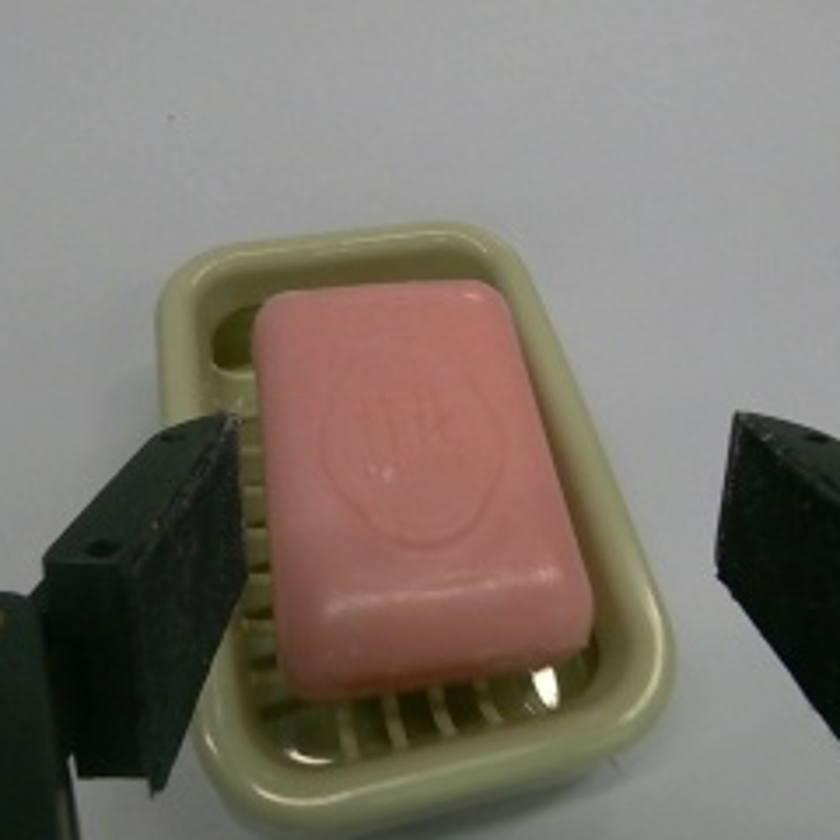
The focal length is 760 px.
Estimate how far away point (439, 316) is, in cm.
14.9
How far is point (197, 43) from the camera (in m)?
0.26
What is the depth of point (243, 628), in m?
0.13
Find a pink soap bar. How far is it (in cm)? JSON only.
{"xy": [414, 481], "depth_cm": 13.0}
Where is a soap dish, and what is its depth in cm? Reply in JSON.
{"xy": [432, 771], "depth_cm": 12.0}
